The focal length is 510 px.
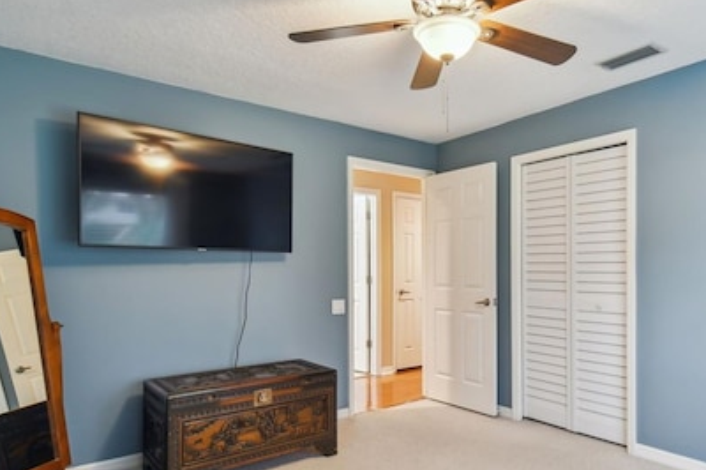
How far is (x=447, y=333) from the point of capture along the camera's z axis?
447cm

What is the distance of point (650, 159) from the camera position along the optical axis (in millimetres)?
3049

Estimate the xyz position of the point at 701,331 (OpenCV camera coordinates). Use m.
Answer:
(2.08, 0.57, 2.70)

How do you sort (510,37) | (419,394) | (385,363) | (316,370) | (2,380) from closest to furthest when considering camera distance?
1. (510,37)
2. (2,380)
3. (316,370)
4. (419,394)
5. (385,363)

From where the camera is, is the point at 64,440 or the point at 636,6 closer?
the point at 636,6

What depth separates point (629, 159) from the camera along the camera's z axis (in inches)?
124

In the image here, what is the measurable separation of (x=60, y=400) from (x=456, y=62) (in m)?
2.89

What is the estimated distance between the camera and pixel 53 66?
3278 millimetres

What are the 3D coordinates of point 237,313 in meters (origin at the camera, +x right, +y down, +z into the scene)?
(-0.79, 0.57, 3.71)

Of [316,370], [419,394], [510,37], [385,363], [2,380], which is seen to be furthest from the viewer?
[385,363]

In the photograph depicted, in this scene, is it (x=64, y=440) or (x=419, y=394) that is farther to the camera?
(x=419, y=394)

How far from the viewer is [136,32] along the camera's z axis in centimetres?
290

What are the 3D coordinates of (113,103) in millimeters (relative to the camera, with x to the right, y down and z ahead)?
(-1406, -773, 3430)

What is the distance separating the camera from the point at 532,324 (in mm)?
3816

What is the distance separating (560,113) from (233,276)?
2662mm

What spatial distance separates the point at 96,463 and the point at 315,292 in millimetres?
1758

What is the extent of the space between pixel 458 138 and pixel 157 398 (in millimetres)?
3209

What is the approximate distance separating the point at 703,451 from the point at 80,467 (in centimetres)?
368

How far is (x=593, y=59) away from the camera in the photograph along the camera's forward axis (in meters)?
2.87

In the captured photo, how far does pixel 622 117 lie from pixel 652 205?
0.65 meters

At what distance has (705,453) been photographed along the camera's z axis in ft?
8.55

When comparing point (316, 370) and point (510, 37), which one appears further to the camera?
point (316, 370)

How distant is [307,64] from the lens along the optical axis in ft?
10.3
